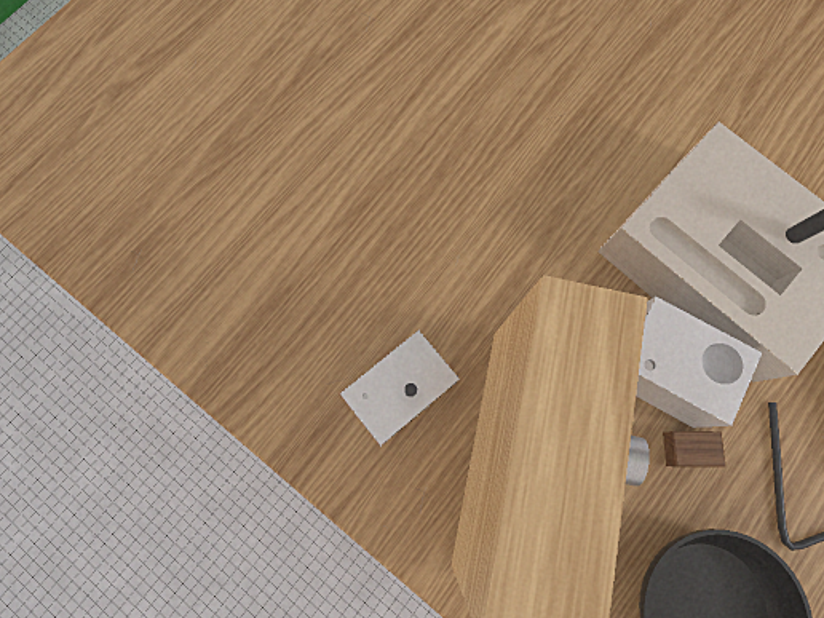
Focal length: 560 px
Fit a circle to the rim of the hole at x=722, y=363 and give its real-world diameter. 1 inch
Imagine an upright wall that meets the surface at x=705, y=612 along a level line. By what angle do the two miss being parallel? 90 degrees
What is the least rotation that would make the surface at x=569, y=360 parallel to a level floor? 0 degrees
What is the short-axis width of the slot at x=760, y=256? 1 inch
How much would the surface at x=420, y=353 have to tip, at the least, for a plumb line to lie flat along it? 90 degrees
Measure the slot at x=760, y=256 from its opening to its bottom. 1 inch
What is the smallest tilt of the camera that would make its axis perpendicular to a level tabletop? 13 degrees
